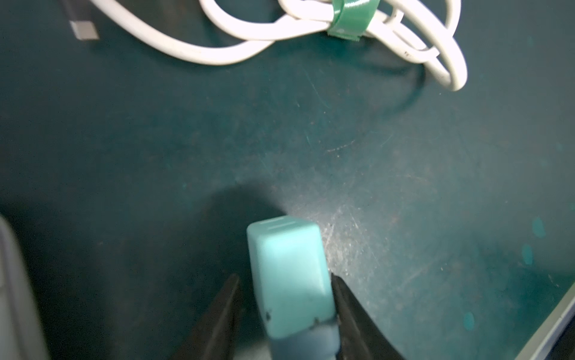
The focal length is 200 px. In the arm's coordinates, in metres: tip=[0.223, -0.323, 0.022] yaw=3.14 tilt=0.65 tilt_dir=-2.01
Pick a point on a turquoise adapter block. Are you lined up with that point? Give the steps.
Turquoise adapter block: pixel (287, 265)
Spot straight below the gripper: (284, 288)
Error right in the picture ≈ -0.006 m
Error up in the picture ≈ 0.017 m
Picture right, in the arm's axes = (cos(yaw), sin(yaw)) = (cos(3.14), sin(3.14)) = (-1.000, 0.002)
Picture up, in the arm's axes = (-sin(yaw), cos(yaw)) = (-0.002, -1.000)
Move = error right × picture right + error up × picture up = -0.006 × (-1.000, 0.002) + 0.017 × (-0.002, -1.000) = (0.006, -0.017) m
Target = tip + move = (0.223, -0.323) + (0.006, -0.017) = (0.229, -0.340) m
Distance to move = √(0.006² + (-0.017)²) = 0.018 m
Lined up (within 0.02 m)? 0.018 < 0.02, so yes
